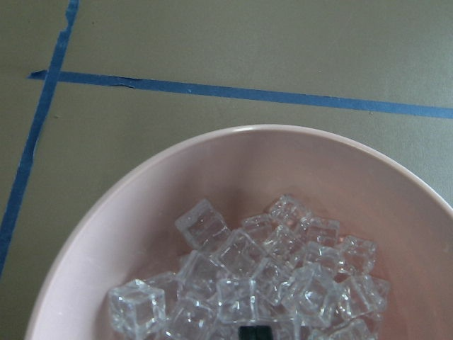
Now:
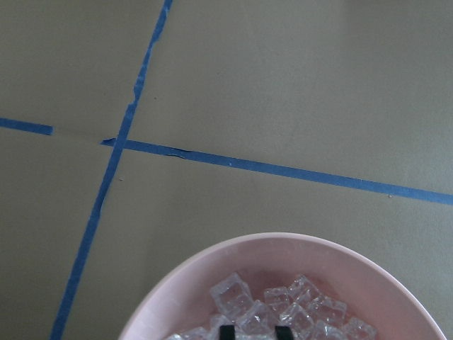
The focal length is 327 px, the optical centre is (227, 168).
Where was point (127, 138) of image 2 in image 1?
[62, 69]
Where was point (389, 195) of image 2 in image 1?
[370, 112]
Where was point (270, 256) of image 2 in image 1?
[245, 168]
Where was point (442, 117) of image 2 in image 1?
[416, 29]
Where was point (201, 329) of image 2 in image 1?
[169, 272]
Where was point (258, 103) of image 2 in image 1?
[216, 22]
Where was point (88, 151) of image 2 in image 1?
[12, 87]
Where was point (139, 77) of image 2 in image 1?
[72, 1]
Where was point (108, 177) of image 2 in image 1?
[40, 115]
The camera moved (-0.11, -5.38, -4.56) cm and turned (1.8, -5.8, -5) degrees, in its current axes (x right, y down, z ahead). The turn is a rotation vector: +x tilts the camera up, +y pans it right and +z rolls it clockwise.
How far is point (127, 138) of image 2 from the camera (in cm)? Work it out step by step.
Match in image 1: (62, 69)
Lens distortion: small
With the camera's turn undone = (62, 69) rotated by (-1.8, 5.8, 5) degrees = (111, 72)
Parallax in y = 72 - 138 = -66 px
Pixels from centre = 72 - 168 = -96 px
Depth = (focal length * move down - pixels from centre * move ahead) / parallax = (327 * (-5.38) - (-96) * (-4.56)) / (-66) = (-1759.26 - 437.76) / (-66) = -2197.02 / (-66) = 33.3 cm
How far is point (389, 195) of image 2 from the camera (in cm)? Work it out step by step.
Match in image 1: (370, 112)
Lens distortion: small
With the camera's turn undone = (370, 112) rotated by (-1.8, 5.8, 5) degrees = (415, 135)
Parallax in y = 135 - 195 = -60 px
Pixels from centre = 135 - 168 = -33 px
Depth = (focal length * move down - pixels from centre * move ahead) / parallax = (327 * (-5.38) - (-33) * (-4.56)) / (-60) = (-1759.26 - 150.48) / (-60) = -1909.74 / (-60) = 31.8 cm
